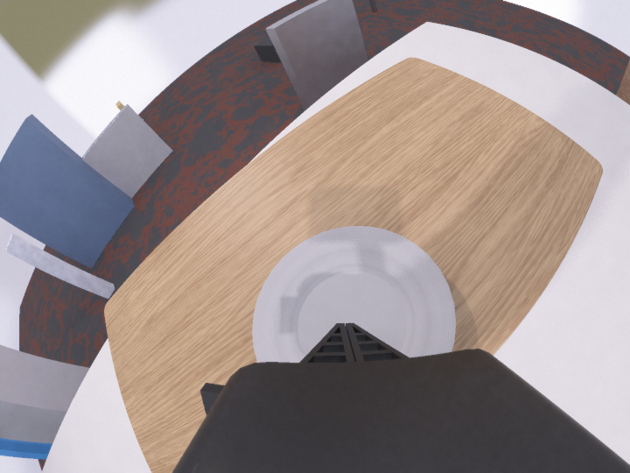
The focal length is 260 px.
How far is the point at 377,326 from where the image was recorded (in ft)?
0.565

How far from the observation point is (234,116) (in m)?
1.884

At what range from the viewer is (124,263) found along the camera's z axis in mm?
1573

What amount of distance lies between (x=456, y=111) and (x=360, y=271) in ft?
0.690

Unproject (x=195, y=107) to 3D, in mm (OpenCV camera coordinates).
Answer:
(-1244, -1345, 2293)

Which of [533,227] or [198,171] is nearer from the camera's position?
[533,227]

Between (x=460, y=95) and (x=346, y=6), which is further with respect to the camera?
(x=346, y=6)

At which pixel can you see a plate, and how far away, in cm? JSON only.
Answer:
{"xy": [356, 292], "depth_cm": 18.8}

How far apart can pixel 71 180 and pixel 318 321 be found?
219.0 cm

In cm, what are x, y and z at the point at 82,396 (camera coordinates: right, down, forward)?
(-35.7, 24.6, 23.1)

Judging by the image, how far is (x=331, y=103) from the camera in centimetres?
30.3

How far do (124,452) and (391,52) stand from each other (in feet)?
2.210

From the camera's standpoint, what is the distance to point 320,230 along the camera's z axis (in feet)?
0.740

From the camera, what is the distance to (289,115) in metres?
1.640

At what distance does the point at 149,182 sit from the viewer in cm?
192.1

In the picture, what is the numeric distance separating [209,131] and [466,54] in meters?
2.051

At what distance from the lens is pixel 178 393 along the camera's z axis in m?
0.196
